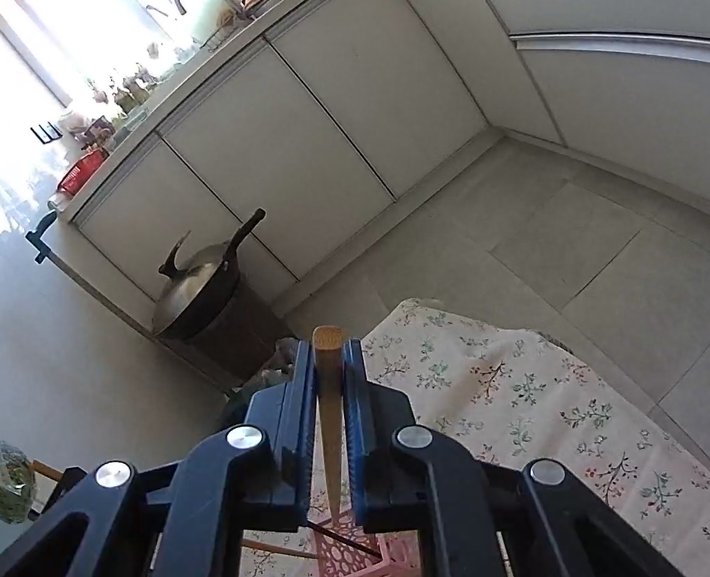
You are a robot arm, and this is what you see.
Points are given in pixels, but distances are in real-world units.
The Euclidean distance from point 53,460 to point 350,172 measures 43 inches.
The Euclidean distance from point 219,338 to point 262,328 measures 5 inches.
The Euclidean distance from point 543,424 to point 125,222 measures 47 inches.
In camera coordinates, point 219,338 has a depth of 42 inches.
